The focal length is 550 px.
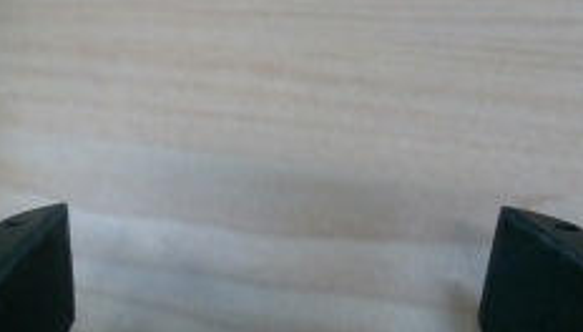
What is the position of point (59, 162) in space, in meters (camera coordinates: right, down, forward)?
(-0.057, -0.001, 0.128)

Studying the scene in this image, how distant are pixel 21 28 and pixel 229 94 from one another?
0.07m

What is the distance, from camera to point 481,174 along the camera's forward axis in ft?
0.41

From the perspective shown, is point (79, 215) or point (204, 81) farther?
point (204, 81)

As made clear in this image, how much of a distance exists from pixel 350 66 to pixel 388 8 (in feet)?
0.07

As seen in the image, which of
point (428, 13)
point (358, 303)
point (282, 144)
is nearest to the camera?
point (358, 303)

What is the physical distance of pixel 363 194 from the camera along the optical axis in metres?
0.12

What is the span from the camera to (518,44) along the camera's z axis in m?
0.14

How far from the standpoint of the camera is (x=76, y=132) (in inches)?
5.24

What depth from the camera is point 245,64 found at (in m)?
0.14

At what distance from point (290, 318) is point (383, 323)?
1.8 cm

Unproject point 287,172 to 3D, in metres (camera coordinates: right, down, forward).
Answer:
(-0.001, 0.002, 0.125)

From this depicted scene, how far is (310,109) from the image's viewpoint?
0.443 ft

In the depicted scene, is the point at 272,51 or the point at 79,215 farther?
the point at 272,51

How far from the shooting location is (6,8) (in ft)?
0.52

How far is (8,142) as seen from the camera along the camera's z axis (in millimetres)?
132

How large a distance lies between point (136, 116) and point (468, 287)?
0.280 feet

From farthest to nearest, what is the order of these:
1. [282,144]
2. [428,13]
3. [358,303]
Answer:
[428,13] → [282,144] → [358,303]

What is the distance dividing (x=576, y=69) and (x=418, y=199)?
53 millimetres

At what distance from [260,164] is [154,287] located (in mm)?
37

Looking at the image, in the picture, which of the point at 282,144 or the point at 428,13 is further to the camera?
the point at 428,13

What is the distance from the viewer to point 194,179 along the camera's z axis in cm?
12.5

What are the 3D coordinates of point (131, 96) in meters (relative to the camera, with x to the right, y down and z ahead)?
(-0.041, -0.018, 0.139)
